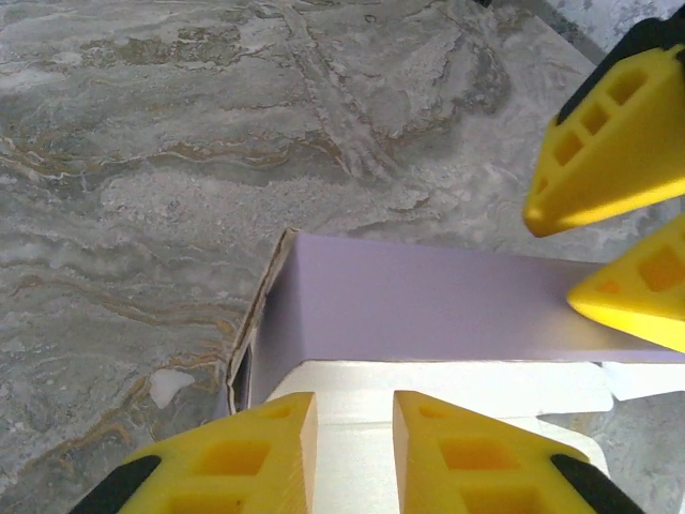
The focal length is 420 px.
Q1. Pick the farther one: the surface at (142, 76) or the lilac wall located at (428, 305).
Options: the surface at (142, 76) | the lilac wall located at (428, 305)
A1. the surface at (142, 76)

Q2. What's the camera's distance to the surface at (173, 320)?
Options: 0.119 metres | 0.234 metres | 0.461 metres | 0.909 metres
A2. 0.234 metres

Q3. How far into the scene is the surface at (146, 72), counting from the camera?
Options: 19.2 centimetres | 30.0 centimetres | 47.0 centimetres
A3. 30.0 centimetres

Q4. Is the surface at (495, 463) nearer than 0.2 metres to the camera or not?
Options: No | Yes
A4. Yes

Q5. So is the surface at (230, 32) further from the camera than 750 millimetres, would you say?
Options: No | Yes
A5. No

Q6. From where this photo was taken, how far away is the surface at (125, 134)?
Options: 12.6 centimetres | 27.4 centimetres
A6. 27.4 centimetres

